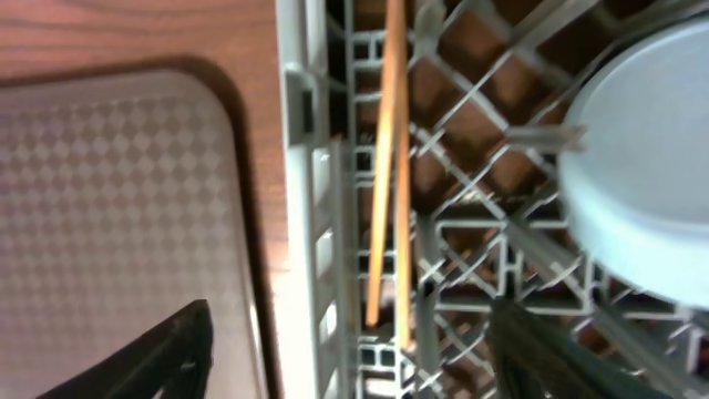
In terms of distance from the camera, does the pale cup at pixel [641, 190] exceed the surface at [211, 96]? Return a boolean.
False
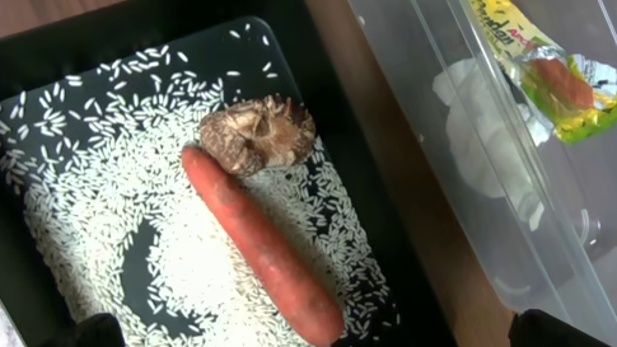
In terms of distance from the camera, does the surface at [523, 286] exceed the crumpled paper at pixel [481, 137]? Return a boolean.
True
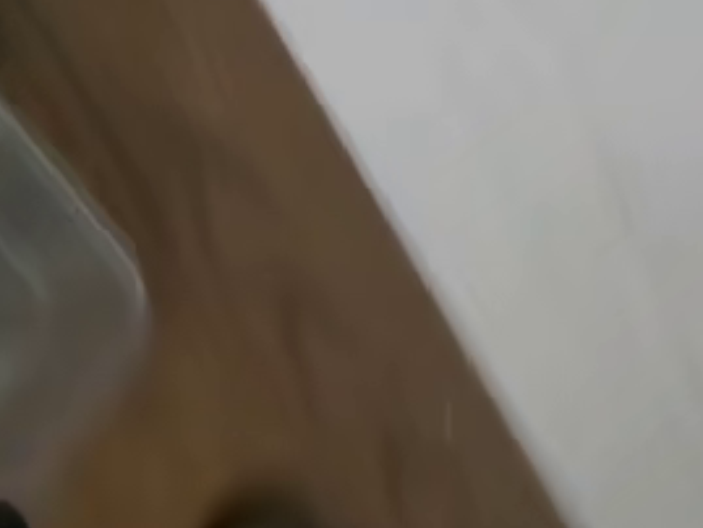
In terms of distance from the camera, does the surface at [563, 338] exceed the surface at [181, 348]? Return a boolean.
True
